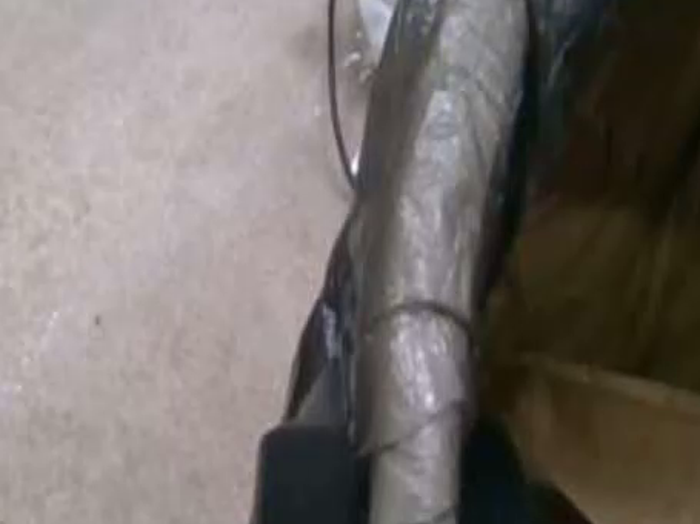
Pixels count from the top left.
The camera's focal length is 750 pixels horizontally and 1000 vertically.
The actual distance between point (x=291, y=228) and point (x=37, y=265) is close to 22.4 cm.
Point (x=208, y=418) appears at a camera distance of 56.6 cm.
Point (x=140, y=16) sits 83.7 cm from the camera.
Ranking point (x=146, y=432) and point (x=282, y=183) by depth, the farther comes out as point (x=282, y=183).
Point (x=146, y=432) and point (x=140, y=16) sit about 41.4 cm from each other.
